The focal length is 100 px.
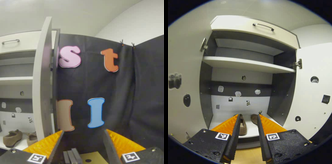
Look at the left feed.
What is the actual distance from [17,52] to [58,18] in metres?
2.166

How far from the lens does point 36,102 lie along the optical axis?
0.164 meters

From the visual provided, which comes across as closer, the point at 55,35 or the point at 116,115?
the point at 55,35

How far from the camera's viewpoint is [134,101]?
32.97 inches

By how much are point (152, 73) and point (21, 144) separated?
1.205 metres

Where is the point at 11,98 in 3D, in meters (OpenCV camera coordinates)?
(-0.536, 0.122, 0.590)

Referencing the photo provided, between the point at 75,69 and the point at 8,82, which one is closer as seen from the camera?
the point at 8,82

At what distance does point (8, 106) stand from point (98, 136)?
32.49 inches

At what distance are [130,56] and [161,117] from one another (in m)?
0.772

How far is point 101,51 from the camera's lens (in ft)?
2.935

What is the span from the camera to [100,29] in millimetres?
2479

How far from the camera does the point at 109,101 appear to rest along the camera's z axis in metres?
0.816

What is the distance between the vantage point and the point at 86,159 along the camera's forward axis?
62.6 centimetres

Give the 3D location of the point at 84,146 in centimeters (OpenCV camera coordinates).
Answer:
(2.5, 67.4, 72.8)

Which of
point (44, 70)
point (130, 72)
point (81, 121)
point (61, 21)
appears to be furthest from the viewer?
point (61, 21)

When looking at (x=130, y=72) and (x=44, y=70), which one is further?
(x=130, y=72)

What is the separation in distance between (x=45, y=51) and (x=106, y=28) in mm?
2598

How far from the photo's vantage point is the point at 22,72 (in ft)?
2.073

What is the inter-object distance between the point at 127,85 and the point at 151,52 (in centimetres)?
48.3

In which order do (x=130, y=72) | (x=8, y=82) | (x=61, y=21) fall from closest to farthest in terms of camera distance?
(x=8, y=82)
(x=130, y=72)
(x=61, y=21)

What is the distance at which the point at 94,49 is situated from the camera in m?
0.884

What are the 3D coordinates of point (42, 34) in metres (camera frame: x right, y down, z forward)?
(-0.090, -0.128, 0.190)

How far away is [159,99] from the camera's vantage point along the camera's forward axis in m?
0.604
